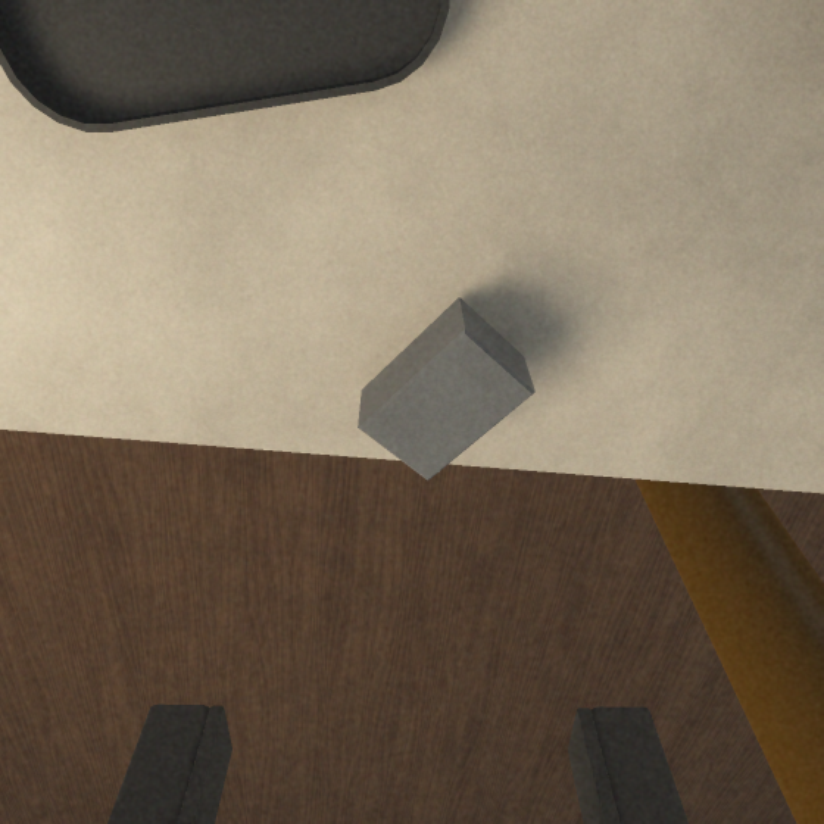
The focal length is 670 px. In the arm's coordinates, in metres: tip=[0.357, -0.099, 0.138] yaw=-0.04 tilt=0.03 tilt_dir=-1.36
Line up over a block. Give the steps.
Block: pixel (445, 390)
Going straight down, the gripper lands at: (401, 389)
Offset right in the picture ≈ 0.013 m
Offset up in the picture ≈ 0.000 m
Picture right, in the arm's axes = (cos(yaw), sin(yaw)) = (cos(-0.04), sin(-0.04)) = (0.999, -0.040)
Picture up, in the arm's axes = (-sin(yaw), cos(yaw)) = (0.040, 0.999)
Move = offset right × picture right + offset up × picture up = 0.013 × (0.999, -0.040) + 0.000 × (0.040, 0.999) = (0.013, -0.001) m
Goal = tip + move = (0.357, -0.099) + (0.013, -0.001) = (0.370, -0.100) m
Length of the move = √(0.013² + (-0.001)²) = 0.013 m
Lined up already (within 0.02 m)? 0.013 < 0.02, so yes
